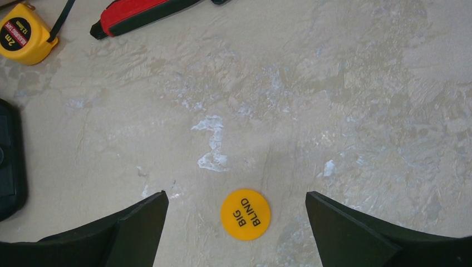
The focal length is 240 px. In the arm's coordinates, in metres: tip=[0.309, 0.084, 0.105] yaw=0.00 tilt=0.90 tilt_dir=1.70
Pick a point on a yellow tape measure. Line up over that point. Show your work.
Yellow tape measure: pixel (28, 39)
Spot straight below the gripper: (252, 187)
Error right in the image ≈ -0.242 m
Error up in the image ≈ 0.162 m
Image right, in the arm's axes = (cos(yaw), sin(yaw)) = (cos(0.00), sin(0.00)) = (1.000, 0.000)
Image up, in the arm's axes = (-sin(yaw), cos(yaw)) = (0.000, 1.000)
Move = error right × image right + error up × image up = -0.242 × (1.000, 0.000) + 0.162 × (0.000, 1.000) = (-0.242, 0.162) m
New position = tip + move = (0.309, 0.084) + (-0.242, 0.162) = (0.067, 0.246) m
Distance to move = √((-0.242)² + 0.162²) = 0.291 m
Lined up before the move (within 0.02 m)? 0.291 ≥ 0.02, so no
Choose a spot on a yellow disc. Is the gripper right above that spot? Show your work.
Yellow disc: pixel (245, 208)
Spot straight below the gripper: (252, 187)
Error right in the image ≈ -0.007 m
Error up in the image ≈ -0.019 m
Image right, in the arm's axes = (cos(yaw), sin(yaw)) = (cos(0.00), sin(0.00)) = (1.000, 0.000)
Image up, in the arm's axes = (-sin(yaw), cos(yaw)) = (0.000, 1.000)
Move = error right × image right + error up × image up = -0.007 × (1.000, 0.000) + (-0.019) × (0.000, 1.000) = (-0.007, -0.019) m
New position = tip + move = (0.309, 0.084) + (-0.007, -0.019) = (0.302, 0.065) m
Distance to move = √((-0.007)² + (-0.019)²) = 0.02025 m
Lined up (within 0.02 m)? 0.02025 ≥ 0.02, so no
